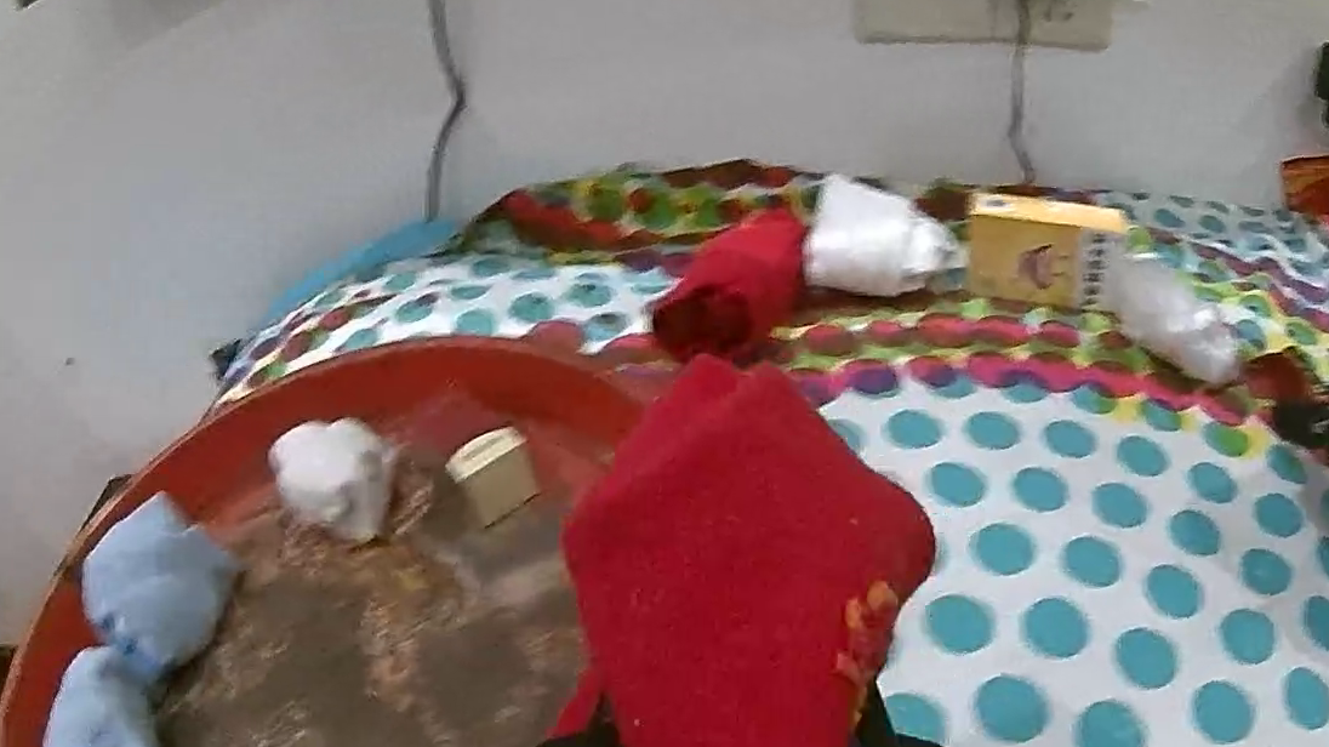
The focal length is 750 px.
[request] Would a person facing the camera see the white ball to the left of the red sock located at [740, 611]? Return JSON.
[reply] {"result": "no"}
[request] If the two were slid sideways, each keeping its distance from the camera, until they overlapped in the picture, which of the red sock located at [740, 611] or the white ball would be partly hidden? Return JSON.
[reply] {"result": "the white ball"}
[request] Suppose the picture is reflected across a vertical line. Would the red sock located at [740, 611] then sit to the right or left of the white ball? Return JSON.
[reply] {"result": "left"}
